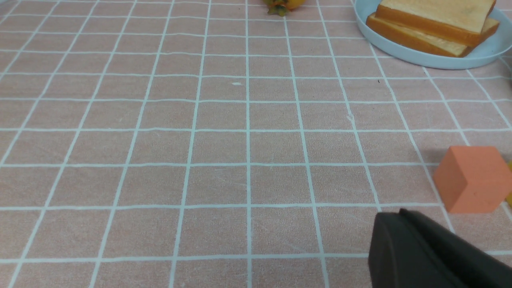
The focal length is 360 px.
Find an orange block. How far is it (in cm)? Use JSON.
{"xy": [472, 180], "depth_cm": 24.5}
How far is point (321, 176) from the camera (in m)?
0.286
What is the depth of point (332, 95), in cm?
35.5
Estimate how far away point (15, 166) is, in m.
0.278
